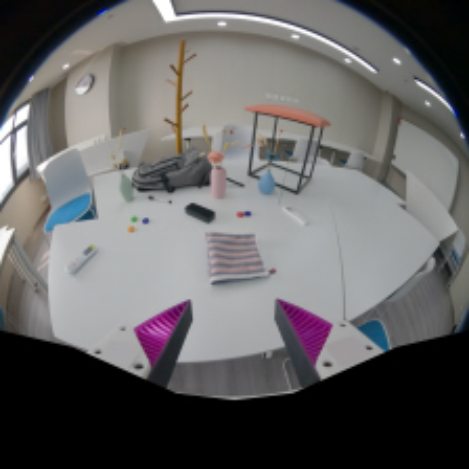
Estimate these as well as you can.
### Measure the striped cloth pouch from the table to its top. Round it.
3 cm

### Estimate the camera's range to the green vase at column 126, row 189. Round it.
78 cm

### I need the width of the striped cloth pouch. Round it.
17 cm

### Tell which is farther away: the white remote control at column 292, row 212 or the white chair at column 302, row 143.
The white chair

